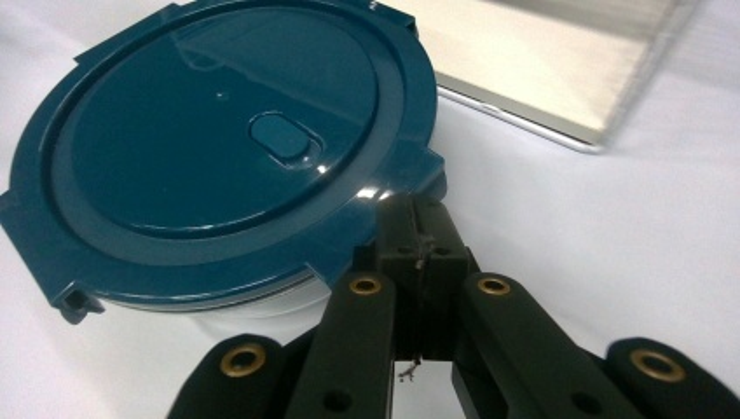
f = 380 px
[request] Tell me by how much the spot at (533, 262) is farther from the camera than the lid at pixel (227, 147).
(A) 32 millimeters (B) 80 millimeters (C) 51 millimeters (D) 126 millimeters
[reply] C
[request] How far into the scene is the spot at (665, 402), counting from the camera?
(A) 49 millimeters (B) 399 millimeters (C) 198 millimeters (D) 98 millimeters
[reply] A
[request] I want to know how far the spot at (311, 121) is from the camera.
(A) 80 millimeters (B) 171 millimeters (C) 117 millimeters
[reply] C
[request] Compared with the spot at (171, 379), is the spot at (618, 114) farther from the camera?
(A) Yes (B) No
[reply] A
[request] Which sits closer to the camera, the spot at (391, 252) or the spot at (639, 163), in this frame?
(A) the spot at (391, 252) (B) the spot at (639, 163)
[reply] A
